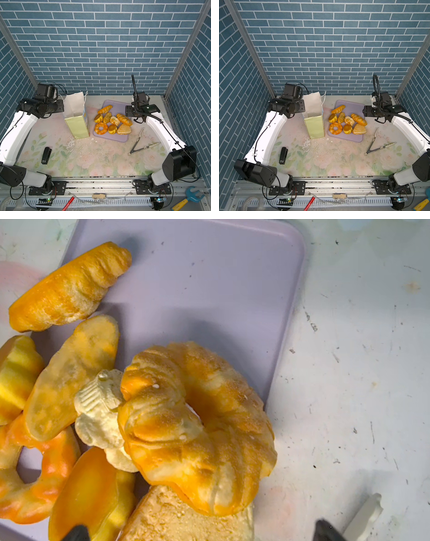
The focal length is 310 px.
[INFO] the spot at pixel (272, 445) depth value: 26.6 centimeters
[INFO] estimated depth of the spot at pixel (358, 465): 30.0 centimeters
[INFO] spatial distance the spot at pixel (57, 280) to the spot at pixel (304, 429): 27.3 centimeters
